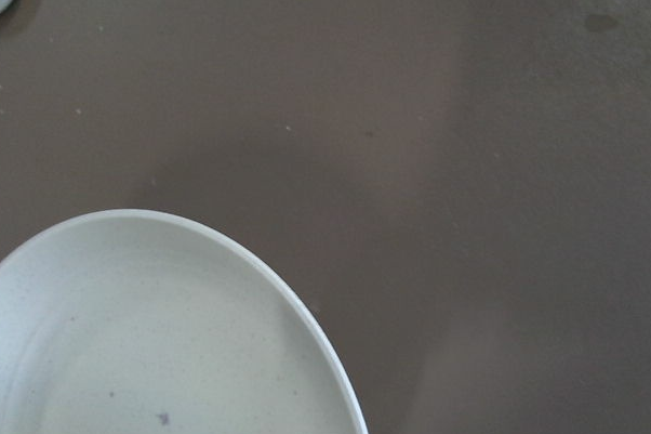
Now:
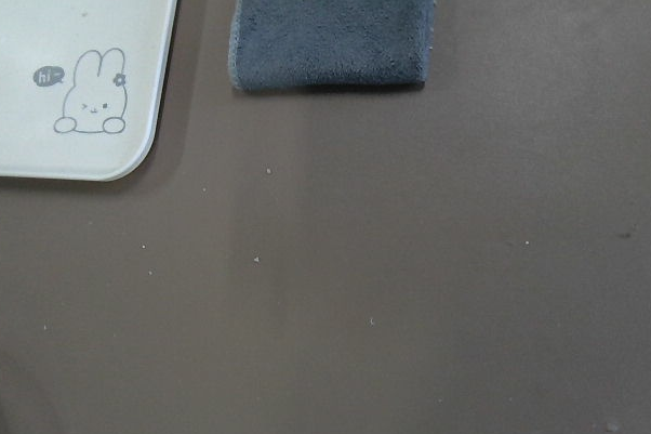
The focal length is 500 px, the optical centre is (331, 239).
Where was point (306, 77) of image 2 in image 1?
out of view
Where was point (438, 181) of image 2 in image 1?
[234, 58]
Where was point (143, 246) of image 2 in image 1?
[0, 87]
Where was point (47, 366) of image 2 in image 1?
out of view
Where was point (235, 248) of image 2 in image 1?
[66, 99]
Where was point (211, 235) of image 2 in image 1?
[50, 84]
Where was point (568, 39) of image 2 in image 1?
out of view
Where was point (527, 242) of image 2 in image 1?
[291, 129]
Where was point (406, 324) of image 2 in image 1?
[180, 189]
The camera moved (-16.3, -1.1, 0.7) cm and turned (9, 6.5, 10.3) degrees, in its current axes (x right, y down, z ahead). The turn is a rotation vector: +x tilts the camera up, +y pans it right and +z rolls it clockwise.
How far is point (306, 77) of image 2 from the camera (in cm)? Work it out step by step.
Match in image 1: out of view, so can't triangulate
Depth by eye ≈ 30.5 cm
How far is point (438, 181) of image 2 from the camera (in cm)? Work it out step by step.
Match in image 1: (234, 58)
Lens distortion: small
Corrected for the turn = (234, 58) rotated by (-9, -6.5, -10.3) degrees = (155, 163)
Parallax in x = 155 − 438 = -283 px
Pixels from centre = 155 − 331 = -176 px
Depth = (focal length × move right − pixels from centre × move ahead) / parallax = (500 × (-16.3) − (-176) × 0.7) / (-283) = (-8150 − (-123.2)) / (-283) = -8026.8 / (-283) = 28.4 cm
